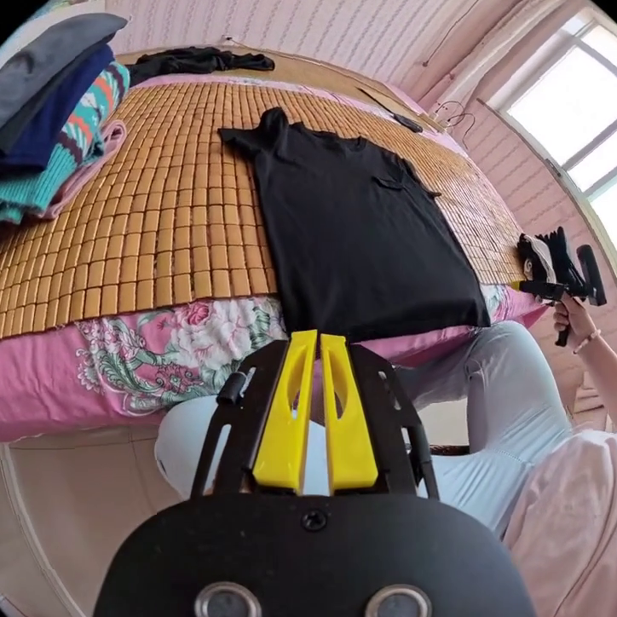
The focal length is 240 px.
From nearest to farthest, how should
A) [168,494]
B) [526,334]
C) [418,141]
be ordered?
[526,334] → [168,494] → [418,141]

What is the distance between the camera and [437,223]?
54.1cm

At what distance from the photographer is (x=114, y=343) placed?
9.02 inches

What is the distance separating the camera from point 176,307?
0.27 meters

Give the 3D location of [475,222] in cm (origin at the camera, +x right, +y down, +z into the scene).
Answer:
(56.6, -30.8, 67.4)

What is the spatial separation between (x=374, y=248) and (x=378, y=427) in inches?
15.37

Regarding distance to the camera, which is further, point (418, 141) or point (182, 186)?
point (418, 141)

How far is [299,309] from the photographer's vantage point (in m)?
0.32

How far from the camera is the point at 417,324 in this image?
39.2 centimetres

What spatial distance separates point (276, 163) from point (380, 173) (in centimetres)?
29.0

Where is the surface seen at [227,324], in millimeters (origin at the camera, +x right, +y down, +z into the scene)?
(-98, 18, 283)

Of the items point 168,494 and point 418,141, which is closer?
point 168,494

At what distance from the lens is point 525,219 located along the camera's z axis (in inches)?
50.01

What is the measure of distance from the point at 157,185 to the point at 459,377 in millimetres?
748

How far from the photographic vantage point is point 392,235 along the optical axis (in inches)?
17.84

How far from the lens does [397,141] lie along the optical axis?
0.75 m

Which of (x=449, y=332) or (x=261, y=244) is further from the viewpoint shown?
(x=449, y=332)

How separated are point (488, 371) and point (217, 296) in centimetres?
53.2

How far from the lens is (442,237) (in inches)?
20.47

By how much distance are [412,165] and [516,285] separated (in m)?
0.52

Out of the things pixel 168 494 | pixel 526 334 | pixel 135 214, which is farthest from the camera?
pixel 168 494

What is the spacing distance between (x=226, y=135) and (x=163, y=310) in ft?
1.36

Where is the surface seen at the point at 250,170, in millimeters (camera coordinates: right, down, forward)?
(-111, -264, 412)
